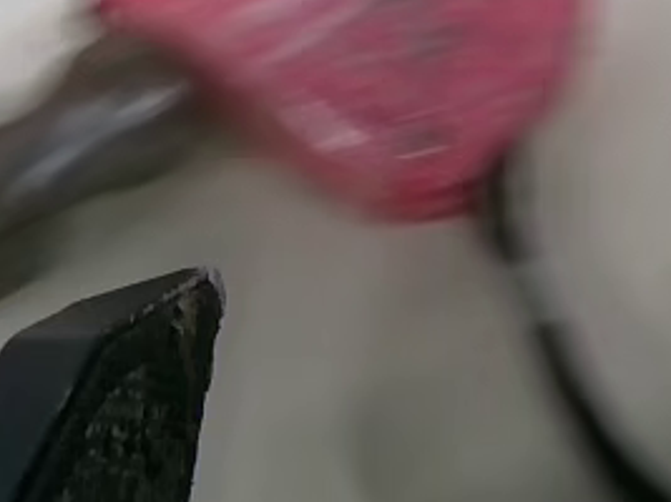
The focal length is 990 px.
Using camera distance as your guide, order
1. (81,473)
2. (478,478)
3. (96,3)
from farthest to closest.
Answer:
(96,3) > (478,478) > (81,473)

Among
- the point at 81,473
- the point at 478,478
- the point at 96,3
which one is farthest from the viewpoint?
the point at 96,3

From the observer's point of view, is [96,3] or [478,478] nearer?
[478,478]

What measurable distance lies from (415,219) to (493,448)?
0.030 metres

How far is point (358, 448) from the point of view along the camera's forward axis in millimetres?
111

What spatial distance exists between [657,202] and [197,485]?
6.6cm

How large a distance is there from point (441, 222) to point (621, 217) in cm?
2.3

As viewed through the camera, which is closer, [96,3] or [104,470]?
[104,470]

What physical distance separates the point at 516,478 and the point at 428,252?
30mm

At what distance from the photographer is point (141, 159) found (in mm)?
125

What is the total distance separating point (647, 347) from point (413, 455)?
0.031 metres

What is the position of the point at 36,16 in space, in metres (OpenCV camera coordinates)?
(-0.041, -0.033, 0.141)

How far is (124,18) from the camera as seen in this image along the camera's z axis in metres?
0.127

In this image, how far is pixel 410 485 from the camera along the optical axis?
0.359 feet

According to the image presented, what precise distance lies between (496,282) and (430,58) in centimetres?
2.8

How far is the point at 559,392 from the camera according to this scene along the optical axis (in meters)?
0.113

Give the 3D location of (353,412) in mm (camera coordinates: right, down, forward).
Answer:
(2, 18, 113)

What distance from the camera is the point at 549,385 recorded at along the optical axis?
0.373ft

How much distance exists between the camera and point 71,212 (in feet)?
0.413

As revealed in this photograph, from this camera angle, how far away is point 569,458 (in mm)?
110

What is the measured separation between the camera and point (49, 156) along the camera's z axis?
119mm

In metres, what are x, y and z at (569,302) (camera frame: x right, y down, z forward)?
(0.029, 0.006, 0.118)
